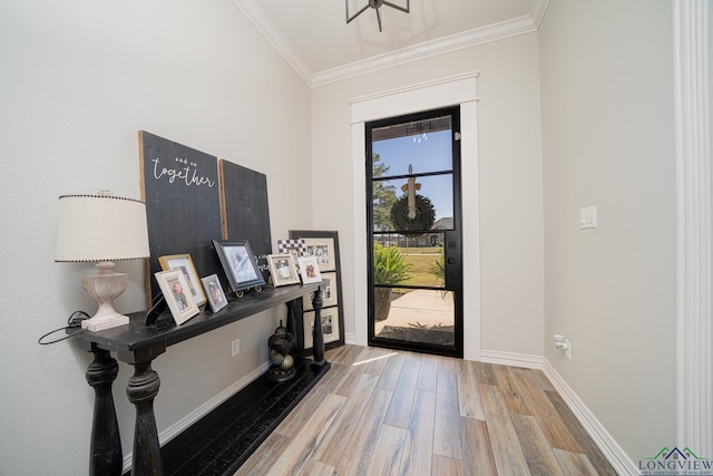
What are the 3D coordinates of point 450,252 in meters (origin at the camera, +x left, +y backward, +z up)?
(-0.92, -2.50, -0.14)

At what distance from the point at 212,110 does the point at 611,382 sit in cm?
286

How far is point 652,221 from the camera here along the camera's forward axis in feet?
3.48

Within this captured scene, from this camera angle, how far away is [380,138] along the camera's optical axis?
275cm

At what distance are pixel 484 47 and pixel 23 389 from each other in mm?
3643

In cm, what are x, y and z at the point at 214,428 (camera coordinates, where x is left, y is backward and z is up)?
(83, -149, -112)

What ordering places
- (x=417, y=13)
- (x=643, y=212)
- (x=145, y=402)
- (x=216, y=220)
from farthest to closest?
(x=417, y=13) → (x=216, y=220) → (x=643, y=212) → (x=145, y=402)

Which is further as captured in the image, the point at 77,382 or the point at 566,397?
the point at 566,397

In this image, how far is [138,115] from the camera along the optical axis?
1331 millimetres

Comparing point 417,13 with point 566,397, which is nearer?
point 566,397

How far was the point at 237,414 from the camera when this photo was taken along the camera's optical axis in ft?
5.33

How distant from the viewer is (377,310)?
9.09 ft

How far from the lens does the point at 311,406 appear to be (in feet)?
5.74

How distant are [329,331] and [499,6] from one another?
3.30 m

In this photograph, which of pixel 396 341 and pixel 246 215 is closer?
pixel 246 215

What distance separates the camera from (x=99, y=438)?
1.02 meters

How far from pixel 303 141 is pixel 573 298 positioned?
2.74 metres

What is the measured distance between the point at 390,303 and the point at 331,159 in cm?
173

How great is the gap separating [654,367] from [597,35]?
1689mm

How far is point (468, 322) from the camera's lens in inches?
94.6

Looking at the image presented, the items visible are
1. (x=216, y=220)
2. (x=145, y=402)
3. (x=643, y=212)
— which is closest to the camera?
(x=145, y=402)

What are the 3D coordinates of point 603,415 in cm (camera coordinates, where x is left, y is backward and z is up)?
(-134, -138, -96)

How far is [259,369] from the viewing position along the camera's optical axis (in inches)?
82.8
